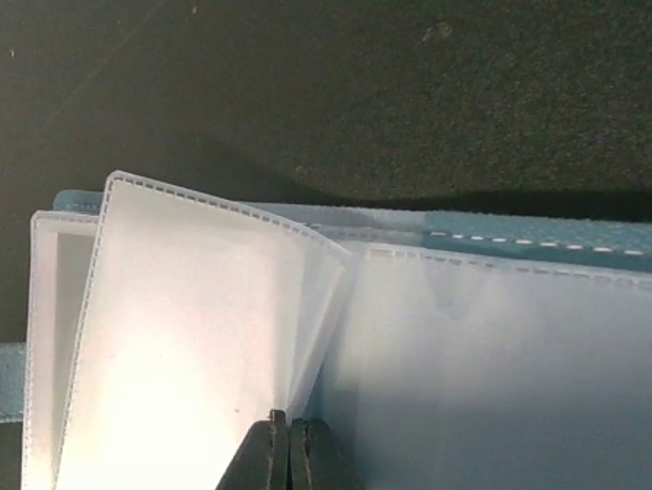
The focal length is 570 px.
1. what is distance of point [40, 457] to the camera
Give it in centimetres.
The depth of point [40, 457] is 12 cm.
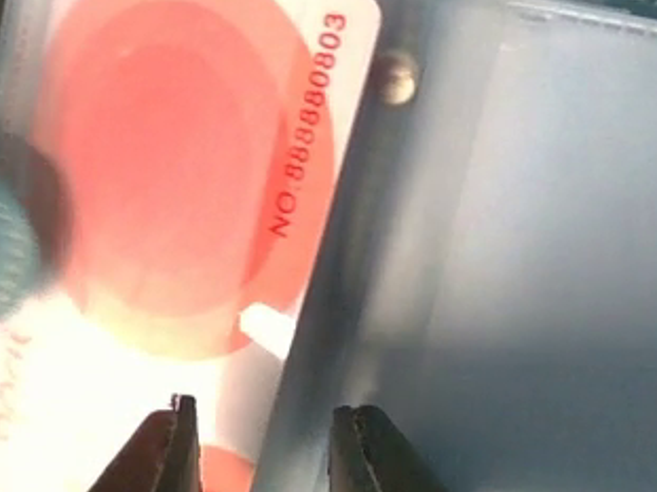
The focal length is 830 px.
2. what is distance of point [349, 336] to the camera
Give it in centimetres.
The depth of point [349, 336] is 10 cm.
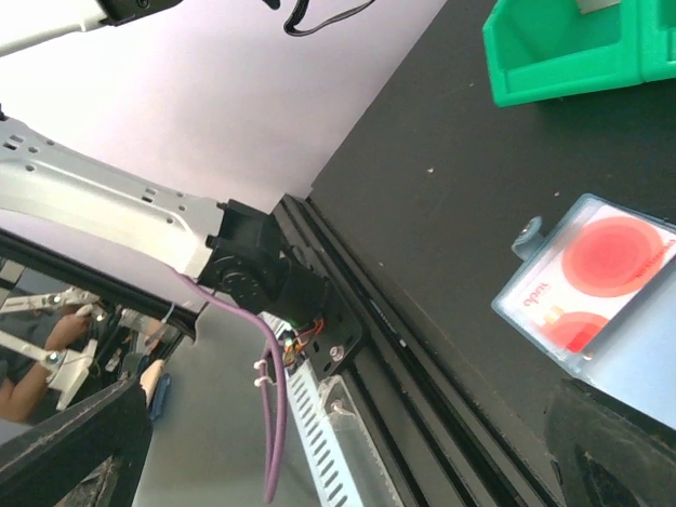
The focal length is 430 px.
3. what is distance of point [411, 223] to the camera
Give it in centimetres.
The depth of point [411, 223] is 43 cm.
